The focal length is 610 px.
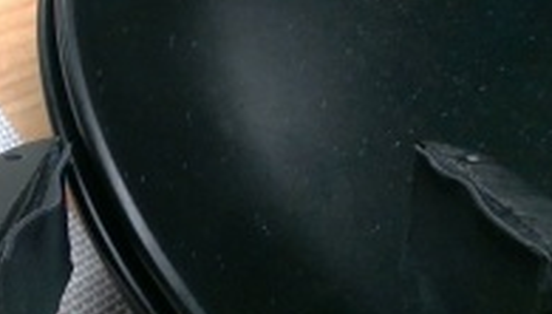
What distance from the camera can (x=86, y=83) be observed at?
0.09 metres

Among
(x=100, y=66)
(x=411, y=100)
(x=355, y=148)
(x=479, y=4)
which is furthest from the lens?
(x=479, y=4)

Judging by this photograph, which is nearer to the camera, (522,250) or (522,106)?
(522,250)

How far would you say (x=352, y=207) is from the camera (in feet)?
0.46

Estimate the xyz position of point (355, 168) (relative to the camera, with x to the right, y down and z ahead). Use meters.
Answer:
(0.018, 0.003, 0.152)

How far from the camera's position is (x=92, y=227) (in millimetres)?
87

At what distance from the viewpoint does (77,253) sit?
12.4 cm

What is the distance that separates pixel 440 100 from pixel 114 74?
109mm

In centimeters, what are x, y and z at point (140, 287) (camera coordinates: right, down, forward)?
(-1.8, 1.8, 8.1)

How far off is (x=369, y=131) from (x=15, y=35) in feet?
0.32

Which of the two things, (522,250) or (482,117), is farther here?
(482,117)

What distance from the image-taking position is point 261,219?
0.12 meters

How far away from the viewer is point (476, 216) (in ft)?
0.28

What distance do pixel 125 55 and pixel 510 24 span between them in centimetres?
14.3

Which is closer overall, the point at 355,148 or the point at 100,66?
the point at 100,66

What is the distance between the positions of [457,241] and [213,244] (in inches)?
1.52

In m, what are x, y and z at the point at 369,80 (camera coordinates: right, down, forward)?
(0.025, -0.021, 0.177)

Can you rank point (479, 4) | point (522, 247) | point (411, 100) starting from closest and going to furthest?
point (522, 247), point (411, 100), point (479, 4)

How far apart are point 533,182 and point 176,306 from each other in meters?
0.14

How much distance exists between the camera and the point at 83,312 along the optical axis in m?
0.12

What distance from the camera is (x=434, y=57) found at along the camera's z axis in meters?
0.19

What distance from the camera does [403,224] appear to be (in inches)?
5.74

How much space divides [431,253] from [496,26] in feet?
0.44
